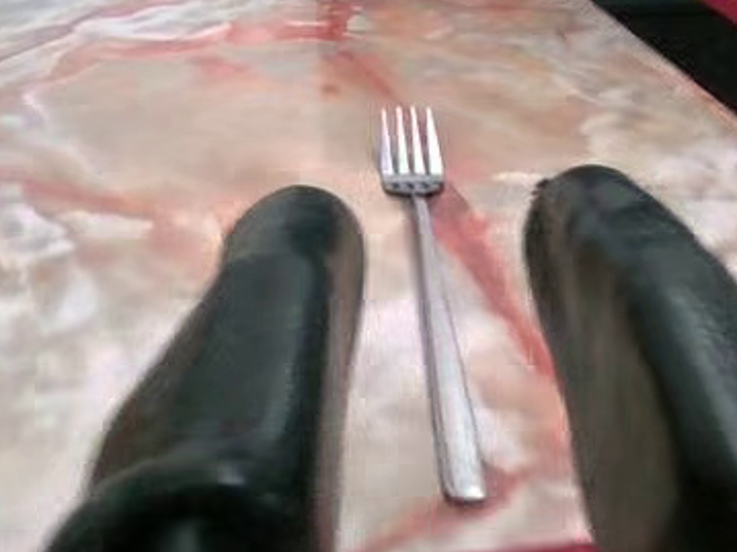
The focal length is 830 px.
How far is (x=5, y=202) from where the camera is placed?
0.30 m

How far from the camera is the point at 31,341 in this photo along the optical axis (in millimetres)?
233

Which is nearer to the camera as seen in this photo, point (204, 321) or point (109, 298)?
point (204, 321)

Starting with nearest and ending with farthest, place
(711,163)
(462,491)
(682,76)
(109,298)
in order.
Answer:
(462,491) < (109,298) < (711,163) < (682,76)

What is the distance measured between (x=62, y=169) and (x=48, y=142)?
0.098 ft

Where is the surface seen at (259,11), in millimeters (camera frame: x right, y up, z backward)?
(-65, 159, -518)

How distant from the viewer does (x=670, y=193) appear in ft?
0.97

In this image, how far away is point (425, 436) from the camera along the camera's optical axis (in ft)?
0.65

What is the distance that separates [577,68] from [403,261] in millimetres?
202

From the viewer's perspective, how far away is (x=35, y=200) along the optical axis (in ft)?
0.99

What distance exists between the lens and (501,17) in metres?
0.50

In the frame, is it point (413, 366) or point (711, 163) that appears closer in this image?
point (413, 366)

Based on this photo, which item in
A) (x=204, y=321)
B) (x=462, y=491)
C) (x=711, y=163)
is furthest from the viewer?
(x=711, y=163)

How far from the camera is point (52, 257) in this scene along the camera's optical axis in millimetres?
270

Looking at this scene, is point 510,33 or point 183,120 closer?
point 183,120

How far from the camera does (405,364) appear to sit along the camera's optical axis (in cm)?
22.0

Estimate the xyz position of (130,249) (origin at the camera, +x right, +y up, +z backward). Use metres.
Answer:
(-0.076, 0.008, -0.271)

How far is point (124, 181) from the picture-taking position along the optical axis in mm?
313

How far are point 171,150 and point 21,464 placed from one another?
0.552 ft

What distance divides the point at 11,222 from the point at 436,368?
0.533 ft

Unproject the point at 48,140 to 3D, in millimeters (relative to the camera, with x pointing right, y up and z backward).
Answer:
(-128, 54, -346)

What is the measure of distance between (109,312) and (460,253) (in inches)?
4.19

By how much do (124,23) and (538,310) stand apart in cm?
44.3
